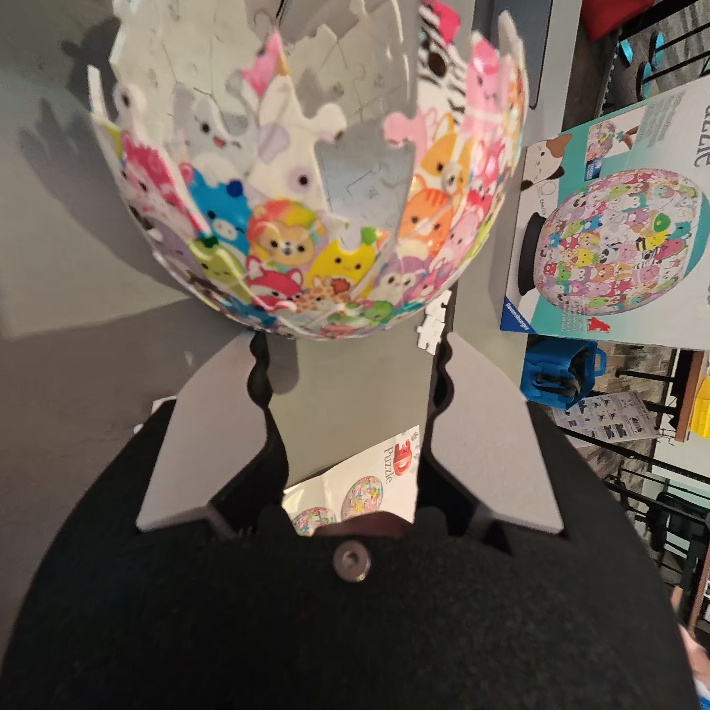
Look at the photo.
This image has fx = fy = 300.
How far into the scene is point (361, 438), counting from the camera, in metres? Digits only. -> 0.235
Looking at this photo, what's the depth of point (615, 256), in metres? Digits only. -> 0.252
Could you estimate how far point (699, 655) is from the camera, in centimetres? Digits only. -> 158.5
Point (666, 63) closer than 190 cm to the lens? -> no
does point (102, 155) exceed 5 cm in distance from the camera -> yes
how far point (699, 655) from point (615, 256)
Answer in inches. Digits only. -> 105.7
